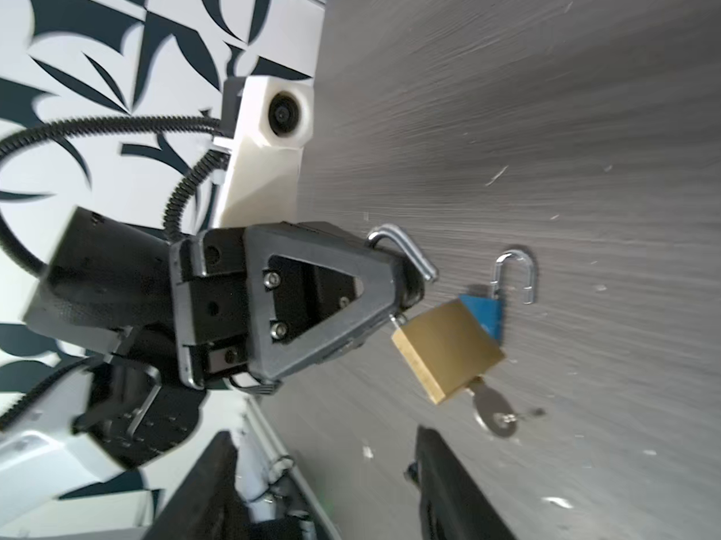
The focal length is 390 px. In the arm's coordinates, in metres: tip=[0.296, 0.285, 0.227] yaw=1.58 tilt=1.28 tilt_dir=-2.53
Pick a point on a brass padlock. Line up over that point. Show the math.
Brass padlock: at (448, 351)
Where the gripper would land: (707, 434)
Offset right in the picture ≈ -0.008 m
Offset up in the picture ≈ 0.026 m
Picture right, in the arm's axes = (cos(yaw), sin(yaw)) = (cos(1.58), sin(1.58)) = (-0.009, 1.000)
Picture up, in the arm's axes = (-sin(yaw), cos(yaw)) = (-1.000, -0.009)
Move = offset right * picture right + offset up * picture up = -0.008 * (-0.009, 1.000) + 0.026 * (-1.000, -0.009) = (-0.026, -0.008) m
Goal = tip + move = (0.296, 0.285) + (-0.026, -0.008) = (0.270, 0.277) m
Length of the move = sqrt((-0.026)^2 + (-0.008)^2) = 0.027 m
Lined up before the move (within 0.02 m)? 0.027 >= 0.02, so no
